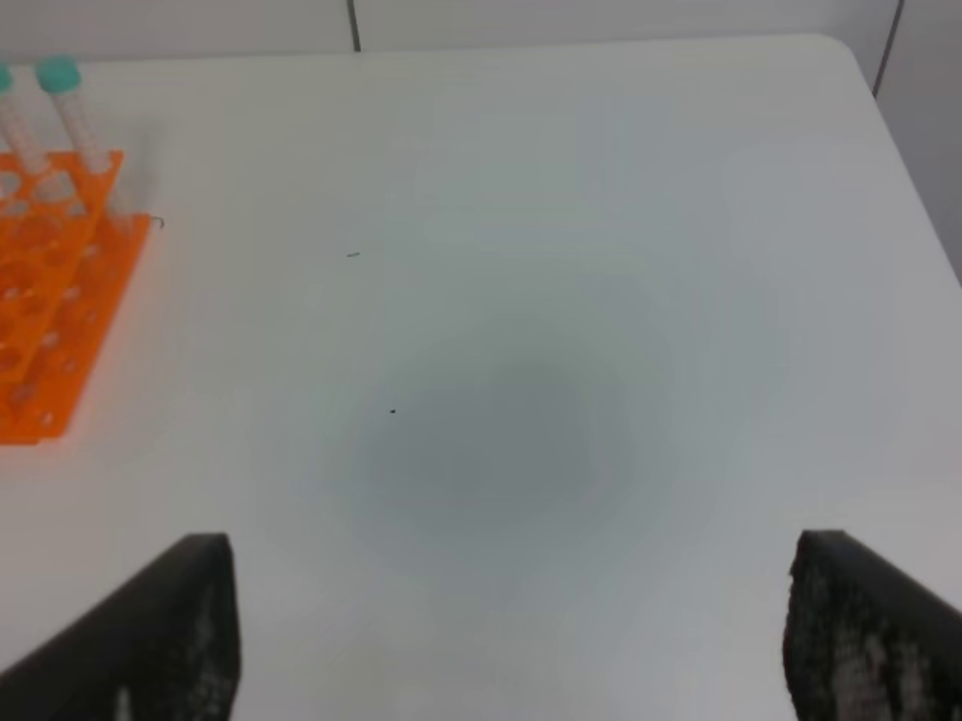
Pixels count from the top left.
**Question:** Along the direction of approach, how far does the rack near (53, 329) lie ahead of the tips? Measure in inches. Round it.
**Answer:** 14 in

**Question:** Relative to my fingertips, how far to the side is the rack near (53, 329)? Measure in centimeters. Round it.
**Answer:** Left 22 cm

